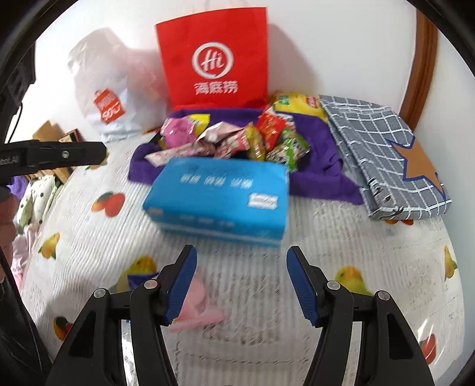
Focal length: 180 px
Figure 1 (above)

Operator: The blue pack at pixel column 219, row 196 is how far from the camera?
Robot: 7.1 inches.
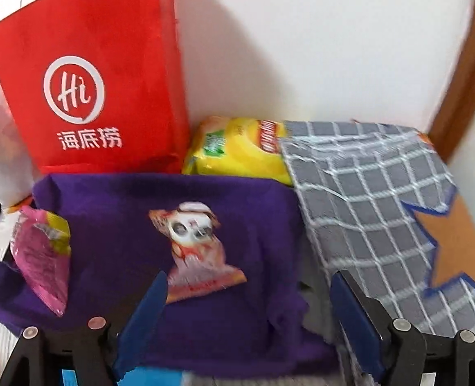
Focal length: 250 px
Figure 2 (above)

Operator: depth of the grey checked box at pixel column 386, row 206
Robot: 10.9 inches.
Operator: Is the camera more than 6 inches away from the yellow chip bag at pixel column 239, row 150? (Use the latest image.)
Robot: Yes.
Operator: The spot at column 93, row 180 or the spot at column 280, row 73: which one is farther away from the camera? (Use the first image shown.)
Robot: The spot at column 280, row 73.
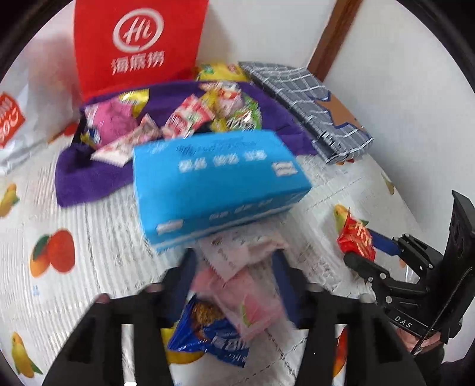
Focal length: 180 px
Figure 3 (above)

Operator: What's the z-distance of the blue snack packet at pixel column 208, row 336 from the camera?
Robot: 4.3 inches.
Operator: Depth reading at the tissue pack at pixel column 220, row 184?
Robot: 5.4 inches.
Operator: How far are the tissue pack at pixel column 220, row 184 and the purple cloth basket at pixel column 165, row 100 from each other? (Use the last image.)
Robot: 10.2 inches.
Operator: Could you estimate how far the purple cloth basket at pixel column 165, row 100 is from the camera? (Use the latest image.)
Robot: 11.1 inches.
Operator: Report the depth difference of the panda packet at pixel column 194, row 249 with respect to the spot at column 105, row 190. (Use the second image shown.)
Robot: -3.7 inches.
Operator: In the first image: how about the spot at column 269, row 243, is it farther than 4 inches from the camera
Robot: Yes.
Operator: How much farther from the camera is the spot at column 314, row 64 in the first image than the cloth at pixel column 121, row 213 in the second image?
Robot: 2.3 inches.
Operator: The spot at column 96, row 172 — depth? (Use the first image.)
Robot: 12.6 inches.
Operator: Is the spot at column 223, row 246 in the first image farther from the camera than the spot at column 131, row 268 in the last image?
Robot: Yes.
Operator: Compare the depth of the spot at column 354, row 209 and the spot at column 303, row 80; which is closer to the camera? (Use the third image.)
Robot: The spot at column 354, row 209.
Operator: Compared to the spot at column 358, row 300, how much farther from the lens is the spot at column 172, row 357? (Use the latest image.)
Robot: 1.5 inches.
